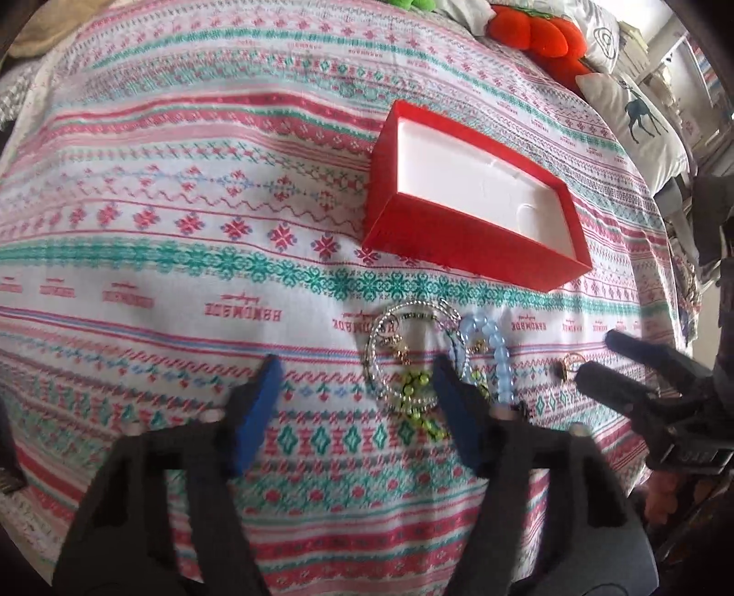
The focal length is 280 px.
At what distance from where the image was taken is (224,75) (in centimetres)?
17.5

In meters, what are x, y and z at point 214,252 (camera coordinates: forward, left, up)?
(0.139, 0.076, 0.020)

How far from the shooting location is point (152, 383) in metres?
0.117

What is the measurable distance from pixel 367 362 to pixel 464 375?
0.066 m

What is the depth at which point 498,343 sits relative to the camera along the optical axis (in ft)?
0.613

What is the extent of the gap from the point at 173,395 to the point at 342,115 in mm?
237

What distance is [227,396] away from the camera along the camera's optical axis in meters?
0.129

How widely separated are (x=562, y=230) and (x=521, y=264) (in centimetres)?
7.5

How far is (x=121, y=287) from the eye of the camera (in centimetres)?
11.8

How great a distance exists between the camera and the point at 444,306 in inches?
7.17

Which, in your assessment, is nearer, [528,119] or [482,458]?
[482,458]

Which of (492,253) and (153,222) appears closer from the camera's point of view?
(153,222)

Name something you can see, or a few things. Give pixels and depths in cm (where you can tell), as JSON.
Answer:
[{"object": "silver bracelet", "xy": [374, 338]}, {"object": "gold ring", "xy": [569, 366]}, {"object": "open red box", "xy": [458, 245], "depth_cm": 16.5}, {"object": "orange cushion", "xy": [536, 33]}, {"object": "deer-print pillow", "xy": [642, 119]}, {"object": "pale blue bead bracelet", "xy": [502, 357]}]

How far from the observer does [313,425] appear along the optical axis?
0.137m

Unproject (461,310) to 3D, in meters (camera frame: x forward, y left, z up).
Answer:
(0.185, -0.073, -0.015)

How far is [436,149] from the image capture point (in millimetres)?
180

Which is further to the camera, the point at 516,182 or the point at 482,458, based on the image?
the point at 516,182

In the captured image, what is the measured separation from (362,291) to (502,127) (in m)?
0.296
